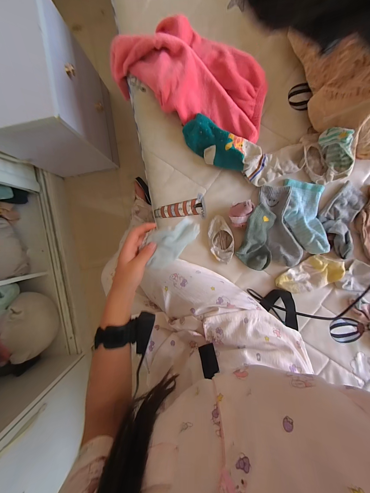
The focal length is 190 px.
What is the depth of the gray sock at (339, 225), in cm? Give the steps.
Opposite edges: (349, 181), (333, 249)
True size ≈ 17.4 cm
Size in pixels = √((349 - 333)² + (249 - 181)²) = 70 px
Distance from the camera = focal length · true size / size in pixels = 190 · 17.4 / 70 = 47.2 cm
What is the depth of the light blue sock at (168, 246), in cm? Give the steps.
Opposite edges: (143, 244), (198, 224)
True size ≈ 11.5 cm
Size in pixels = √((198 - 143)² + (244 - 224)²) = 59 px
Distance from the camera = focal length · true size / size in pixels = 190 · 11.5 / 59 = 37.0 cm
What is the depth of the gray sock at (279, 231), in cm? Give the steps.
Opposite edges: (272, 186), (289, 267)
True size ≈ 21.0 cm
Size in pixels = √((289 - 272)² + (267 - 186)²) = 83 px
Distance from the camera = focal length · true size / size in pixels = 190 · 21.0 / 83 = 48.1 cm
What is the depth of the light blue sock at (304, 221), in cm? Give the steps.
Opposite edges: (302, 181), (309, 253)
True size ≈ 17.9 cm
Size in pixels = √((309 - 302)² + (253 - 181)²) = 72 px
Distance from the camera = focal length · true size / size in pixels = 190 · 17.9 / 72 = 47.2 cm
